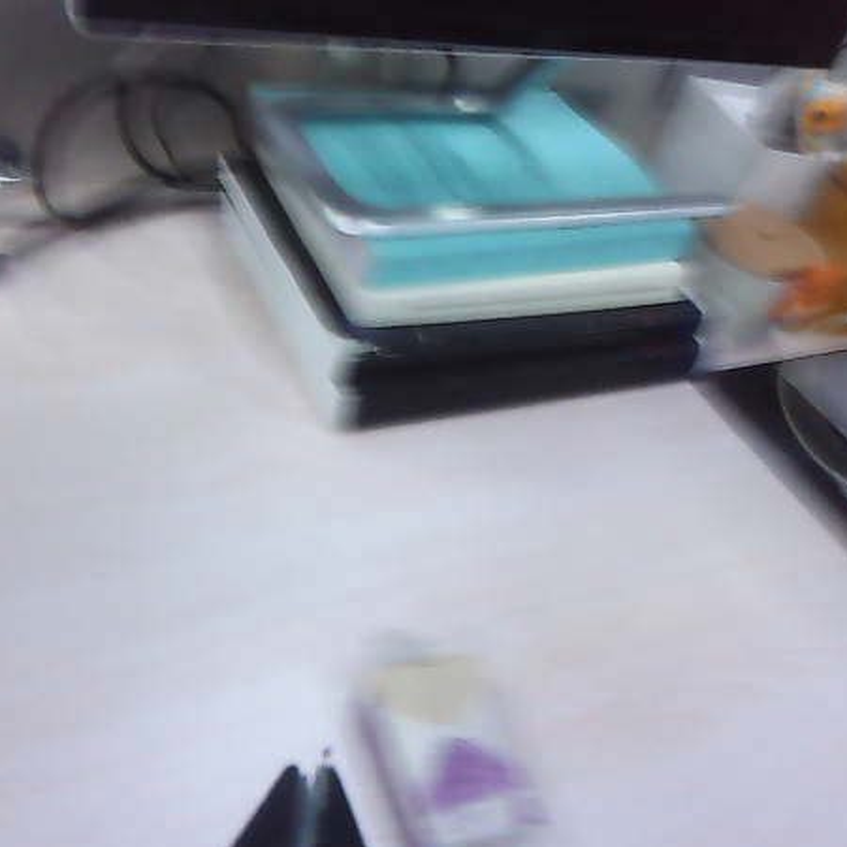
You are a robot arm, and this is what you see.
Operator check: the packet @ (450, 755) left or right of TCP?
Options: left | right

right

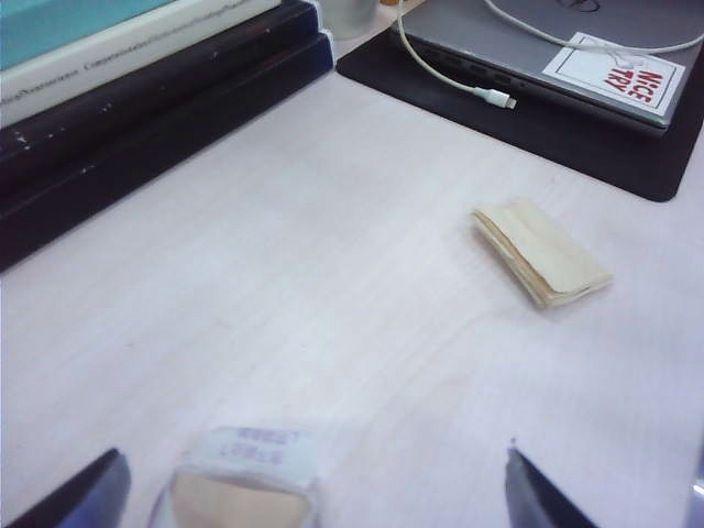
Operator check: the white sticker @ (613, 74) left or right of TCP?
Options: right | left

right

